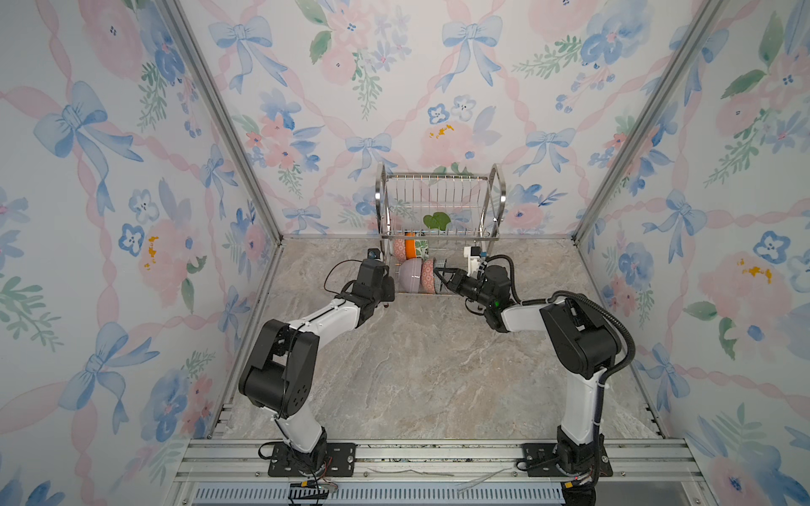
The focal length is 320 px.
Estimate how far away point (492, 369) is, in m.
0.901
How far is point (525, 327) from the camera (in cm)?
70.5
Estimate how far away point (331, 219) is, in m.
1.212
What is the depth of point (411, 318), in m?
1.007
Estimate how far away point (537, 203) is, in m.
1.154
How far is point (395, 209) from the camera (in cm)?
117.9
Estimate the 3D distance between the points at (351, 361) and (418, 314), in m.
0.252
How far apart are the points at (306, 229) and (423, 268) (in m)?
0.559
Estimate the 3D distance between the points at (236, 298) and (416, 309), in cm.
57.0
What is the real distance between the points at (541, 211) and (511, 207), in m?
0.119
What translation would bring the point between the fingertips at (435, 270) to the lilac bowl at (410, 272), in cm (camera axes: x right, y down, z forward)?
-7.3, 0.6, 0.1
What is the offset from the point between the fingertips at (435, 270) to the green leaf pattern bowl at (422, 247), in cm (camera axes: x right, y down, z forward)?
-2.9, -7.9, 17.6
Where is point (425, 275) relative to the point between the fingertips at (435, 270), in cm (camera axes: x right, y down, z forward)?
-2.9, 1.5, 0.3
